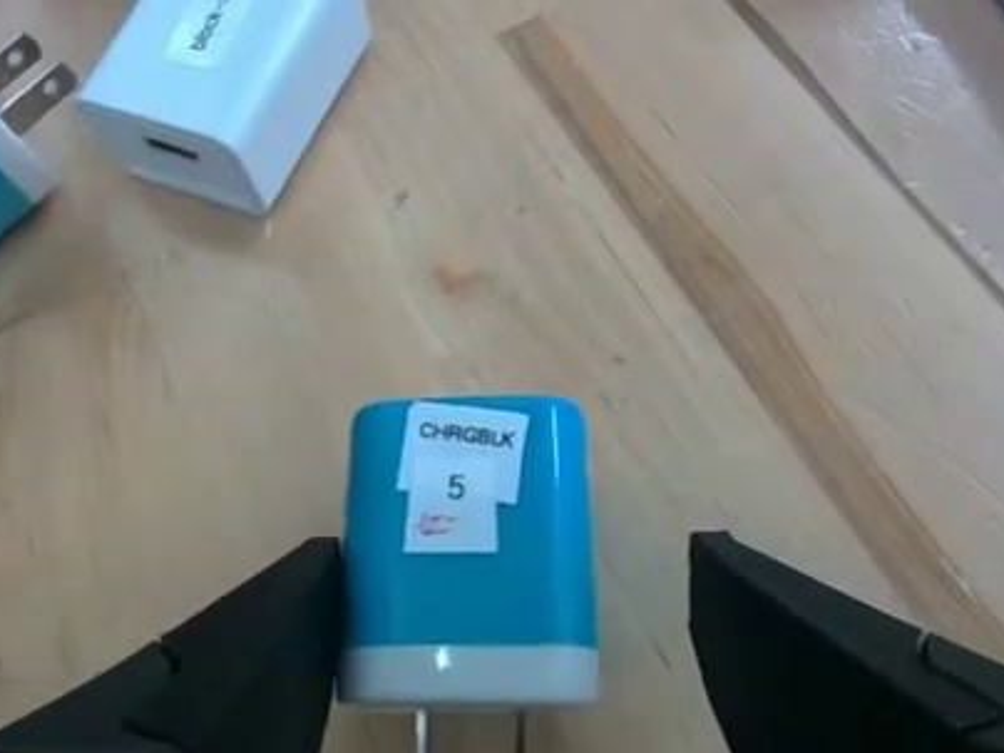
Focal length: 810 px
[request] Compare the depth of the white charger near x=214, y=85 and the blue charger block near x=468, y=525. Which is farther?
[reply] white charger
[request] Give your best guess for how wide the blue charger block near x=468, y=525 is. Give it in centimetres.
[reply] 3.0
